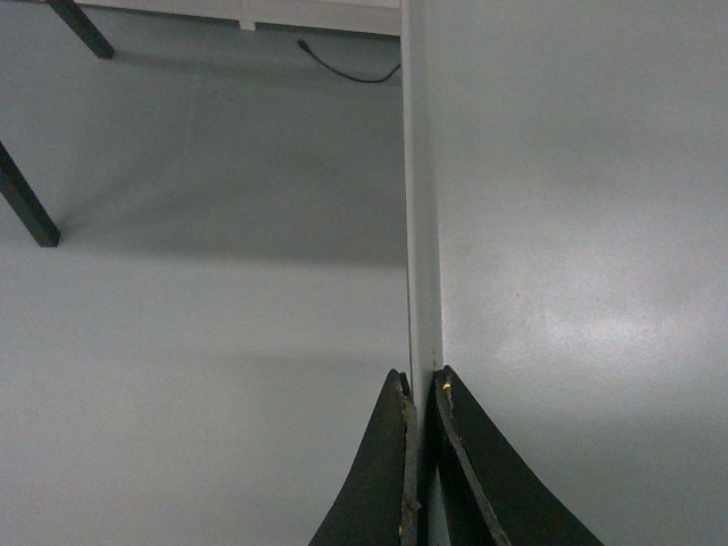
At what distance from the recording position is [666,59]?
14.2 cm

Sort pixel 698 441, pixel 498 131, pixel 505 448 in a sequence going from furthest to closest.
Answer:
pixel 498 131, pixel 698 441, pixel 505 448

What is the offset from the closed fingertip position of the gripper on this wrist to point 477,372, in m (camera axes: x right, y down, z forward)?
(0.015, -0.001, 0.007)

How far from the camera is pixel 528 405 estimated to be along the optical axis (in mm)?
104

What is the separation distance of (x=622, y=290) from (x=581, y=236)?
17mm

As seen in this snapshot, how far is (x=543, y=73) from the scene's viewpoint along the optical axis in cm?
13.7

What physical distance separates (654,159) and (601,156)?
16 mm

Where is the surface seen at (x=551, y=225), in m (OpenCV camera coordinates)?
(0.046, -0.014, 0.119)

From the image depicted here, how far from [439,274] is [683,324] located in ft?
0.205

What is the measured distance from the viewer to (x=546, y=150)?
0.126m

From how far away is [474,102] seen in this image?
13.4cm

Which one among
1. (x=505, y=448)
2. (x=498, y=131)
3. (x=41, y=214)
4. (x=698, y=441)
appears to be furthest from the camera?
(x=41, y=214)

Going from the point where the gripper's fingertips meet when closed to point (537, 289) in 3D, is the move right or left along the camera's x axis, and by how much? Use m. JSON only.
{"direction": "right", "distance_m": 0.031}

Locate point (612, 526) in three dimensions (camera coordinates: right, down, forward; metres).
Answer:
(0.052, 0.054, 0.100)

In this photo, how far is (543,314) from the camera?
110 millimetres

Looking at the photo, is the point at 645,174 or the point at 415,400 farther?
the point at 645,174

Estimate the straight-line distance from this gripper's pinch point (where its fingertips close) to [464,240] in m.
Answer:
0.041

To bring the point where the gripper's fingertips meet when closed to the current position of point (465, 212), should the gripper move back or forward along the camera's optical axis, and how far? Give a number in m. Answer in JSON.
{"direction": "forward", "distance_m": 0.023}

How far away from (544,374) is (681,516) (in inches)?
1.65

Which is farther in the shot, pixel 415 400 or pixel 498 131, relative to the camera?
pixel 498 131

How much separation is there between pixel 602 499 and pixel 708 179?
94 mm

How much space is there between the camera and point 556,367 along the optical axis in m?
0.106

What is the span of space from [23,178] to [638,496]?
113.2 cm

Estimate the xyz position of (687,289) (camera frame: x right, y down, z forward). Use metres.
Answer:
(0.081, 0.002, 0.118)

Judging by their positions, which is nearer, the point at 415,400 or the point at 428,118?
the point at 415,400

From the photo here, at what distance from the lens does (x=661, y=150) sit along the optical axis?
128 mm

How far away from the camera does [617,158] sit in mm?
125
